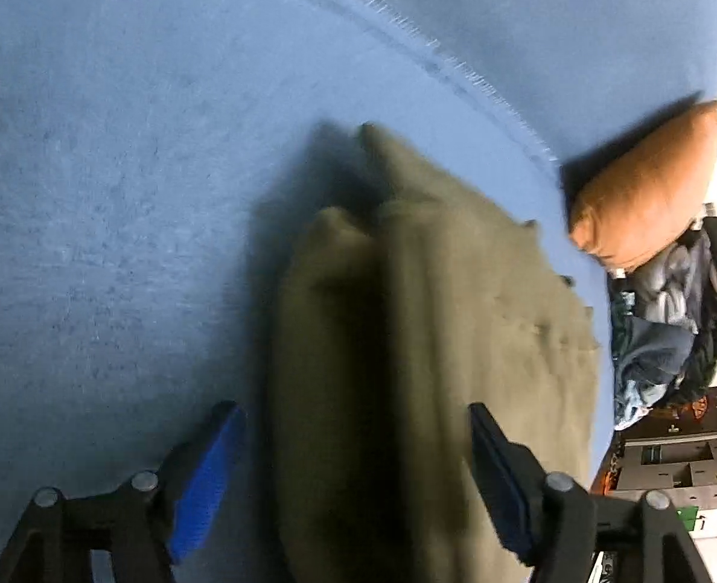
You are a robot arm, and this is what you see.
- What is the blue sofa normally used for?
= Sitting or lounging
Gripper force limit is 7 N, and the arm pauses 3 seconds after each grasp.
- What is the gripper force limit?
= The gripper force limit is 7 N.
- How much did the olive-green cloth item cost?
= Can't tell from the photo
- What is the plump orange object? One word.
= Cushion
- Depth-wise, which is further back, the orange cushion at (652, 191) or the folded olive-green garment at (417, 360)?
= orange cushion
